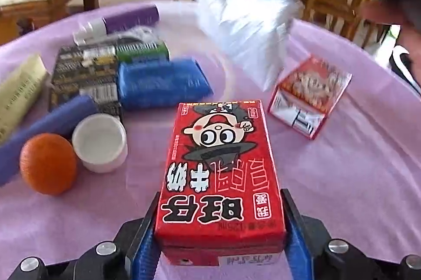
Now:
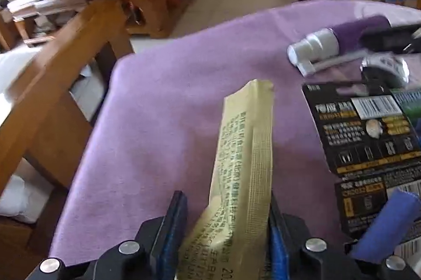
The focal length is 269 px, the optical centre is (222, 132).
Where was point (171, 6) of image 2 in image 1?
hidden
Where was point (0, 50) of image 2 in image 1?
out of view
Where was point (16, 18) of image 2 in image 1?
out of view
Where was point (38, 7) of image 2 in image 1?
out of view
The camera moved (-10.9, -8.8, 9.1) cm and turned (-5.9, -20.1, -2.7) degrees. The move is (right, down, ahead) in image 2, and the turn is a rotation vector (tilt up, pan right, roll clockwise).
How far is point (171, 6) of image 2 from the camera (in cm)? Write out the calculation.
Same point in image 1: hidden, so can't triangulate
Depth ~ 168.7 cm
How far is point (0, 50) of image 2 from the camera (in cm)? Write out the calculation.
Same point in image 1: out of view, so can't triangulate
Depth ~ 193.7 cm
